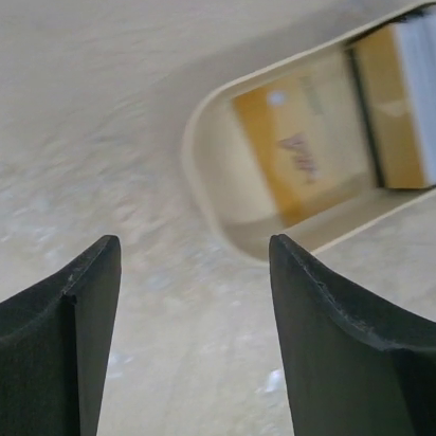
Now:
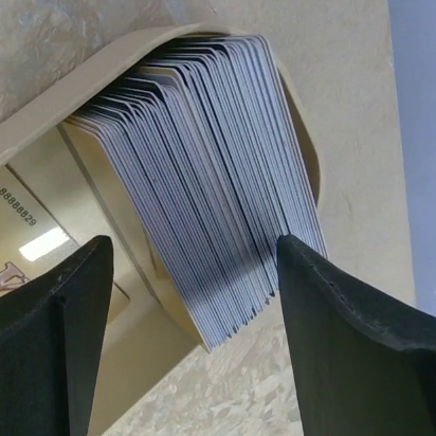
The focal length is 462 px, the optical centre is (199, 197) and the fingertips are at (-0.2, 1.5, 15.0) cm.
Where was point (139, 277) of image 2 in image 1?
[371, 176]
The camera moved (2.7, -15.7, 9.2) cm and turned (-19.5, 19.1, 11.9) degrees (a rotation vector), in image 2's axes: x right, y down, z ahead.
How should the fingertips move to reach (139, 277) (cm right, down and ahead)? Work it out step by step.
Same point in image 1: (371, 176)
Lens distortion: small
Corrected for the turn = (371, 176) rotated by (19.5, -19.1, -11.9) degrees = (192, -5)
Disparity in y = -5 - 277 = -282 px
Pixels from centre = -5 - 197 = -202 px
Depth = (focal length · move down - pixels from centre · move ahead) / disparity = (462 · (-15.7) - (-202) · 9.2) / (-282) = (-7253.4 - (-1858.4)) / (-282) = -5395 / (-282) = 19.1 cm
Right of the camera = (x - centre x) · depth / focal length = (139 - 199) · 19.1 / 462 = -2.5 cm
Down from the camera = (y - centre y) · depth / focal length = (277 - 197) · 19.1 / 462 = 3.3 cm
Offset = (right, down, depth) - fingertips = (-2.5, 3.3, 19.1) - (-0.2, 1.5, 15.0) = (-2.3, 1.8, 4.1) cm
Between the fingers? no
